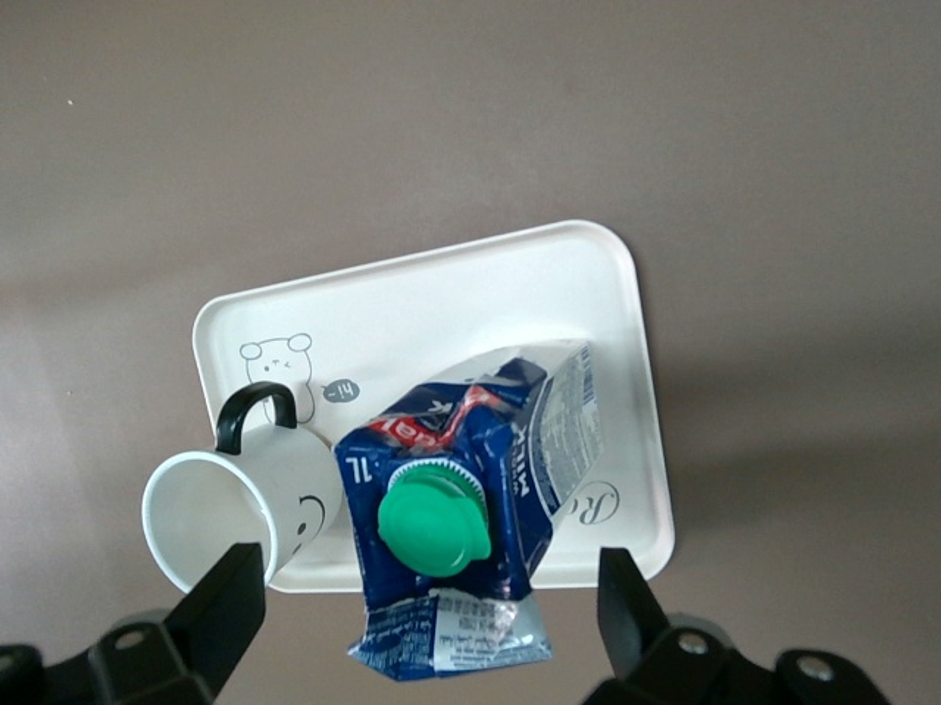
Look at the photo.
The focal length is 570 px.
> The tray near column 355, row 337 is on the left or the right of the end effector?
Easy: left.
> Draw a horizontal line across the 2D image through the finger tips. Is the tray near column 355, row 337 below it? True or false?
False.
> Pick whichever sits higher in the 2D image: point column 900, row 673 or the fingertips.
In the 2D image, the fingertips appear higher than point column 900, row 673.
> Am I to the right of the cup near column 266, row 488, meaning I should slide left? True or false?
True.
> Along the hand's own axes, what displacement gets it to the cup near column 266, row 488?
The TCP reaches the cup near column 266, row 488 after a tool-frame translation of 4.2 inches left, 1.4 inches down and 6.2 inches forward.
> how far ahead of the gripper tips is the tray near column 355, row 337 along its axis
About 8.8 inches.
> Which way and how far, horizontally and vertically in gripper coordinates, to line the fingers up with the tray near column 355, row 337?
It's 2.6 inches left and 1.8 inches up in the gripper's frame.
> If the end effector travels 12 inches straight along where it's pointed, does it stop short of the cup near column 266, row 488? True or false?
False.
